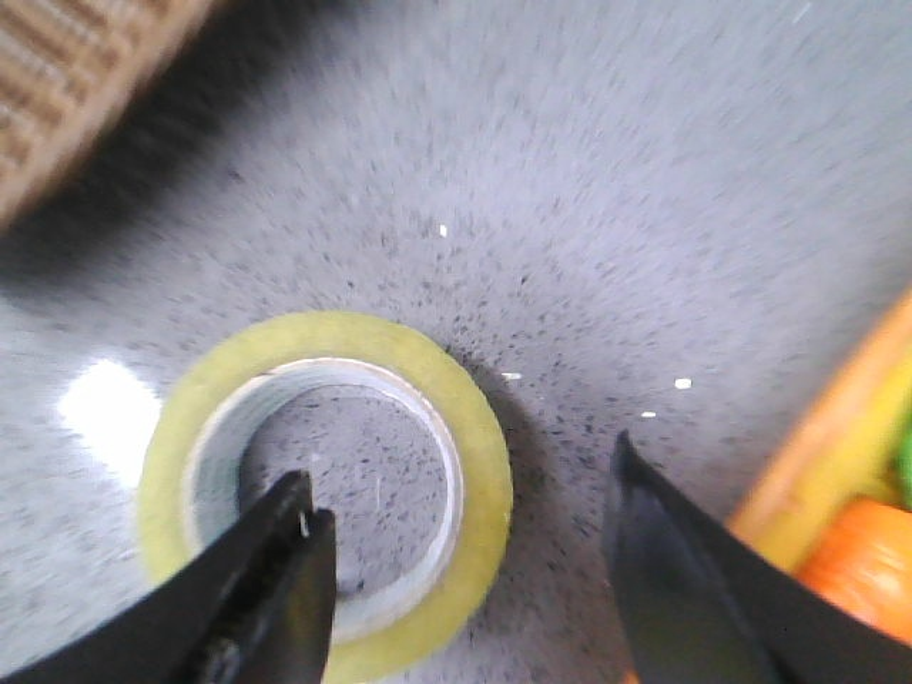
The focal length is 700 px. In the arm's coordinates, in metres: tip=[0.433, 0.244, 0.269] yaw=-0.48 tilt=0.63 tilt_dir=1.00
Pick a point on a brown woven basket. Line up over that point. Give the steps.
Brown woven basket: pixel (93, 77)
Where the gripper would land: (448, 518)
Offset right in the image ≈ -0.101 m
Offset up in the image ≈ 0.124 m
Image right, in the arm's axes = (cos(yaw), sin(yaw)) = (cos(-0.48), sin(-0.48)) = (0.887, -0.462)
Image up, in the arm's axes = (-sin(yaw), cos(yaw)) = (0.462, 0.887)
Move = offset right × image right + offset up × image up = -0.101 × (0.887, -0.462) + 0.124 × (0.462, 0.887) = (-0.032, 0.157) m
Target = tip + move = (0.433, 0.244) + (-0.032, 0.157) = (0.401, 0.401) m
Length of the move = √((-0.032)² + 0.157²) = 0.160 m
Lined up before moving (within 0.02 m)? 0.160 ≥ 0.02, so no
